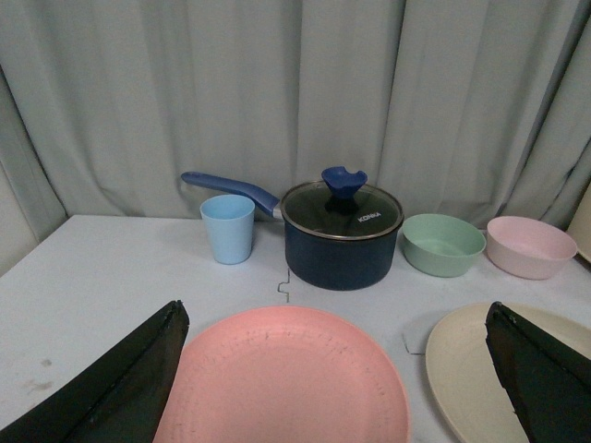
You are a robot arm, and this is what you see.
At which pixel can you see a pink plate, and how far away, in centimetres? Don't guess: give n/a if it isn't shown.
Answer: column 286, row 378, 37.6 centimeters
